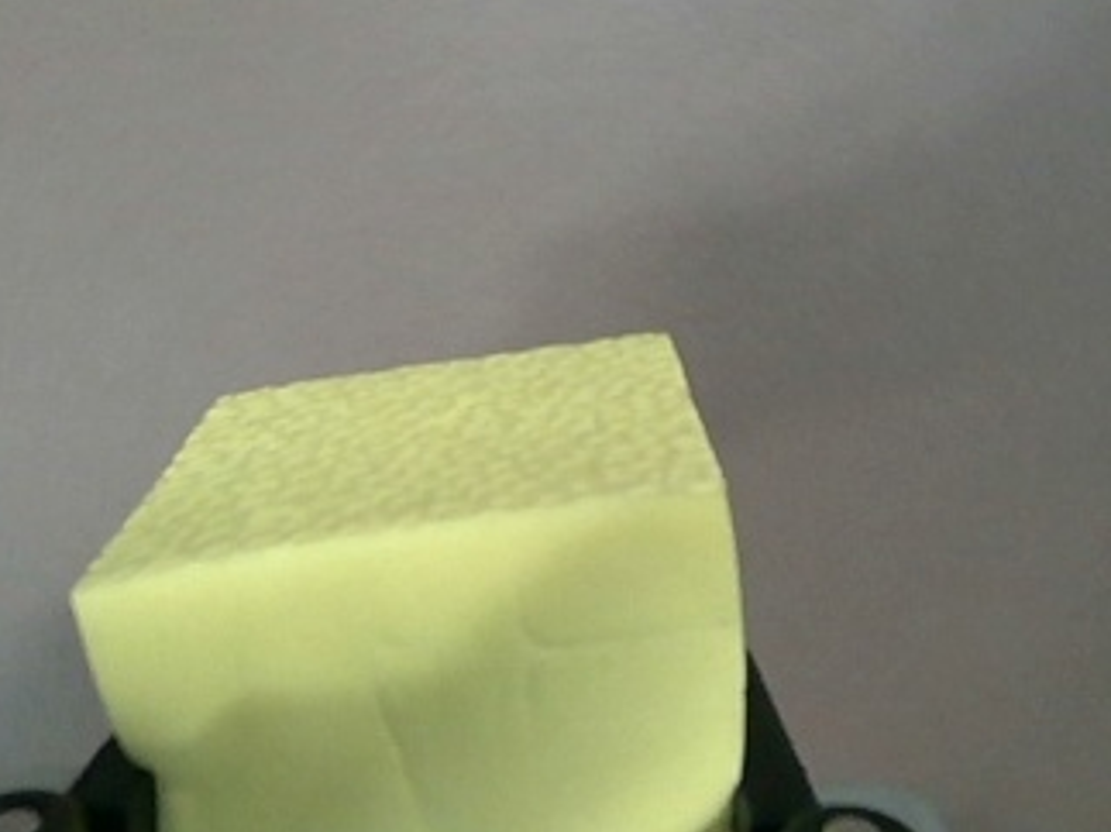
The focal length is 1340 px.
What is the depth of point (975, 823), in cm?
29.4
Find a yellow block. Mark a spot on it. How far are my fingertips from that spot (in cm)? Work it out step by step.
Where the fingertips would meet: at (467, 748), depth ≈ 16.4 cm
Yellow block: at (414, 641), depth ≈ 11.7 cm
Forward = object depth - fingertip depth = 11.7 - 16.4 = -4.7 cm
Right of the fingertips ≈ -0.2 cm
Down from the fingertips ≈ -2.7 cm
Distance = √(forward² + right² + down²) = √((-4.7)² + (-0.2)² + (-2.7)²) = 5.4 cm
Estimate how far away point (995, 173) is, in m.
0.292
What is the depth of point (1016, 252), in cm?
29.3
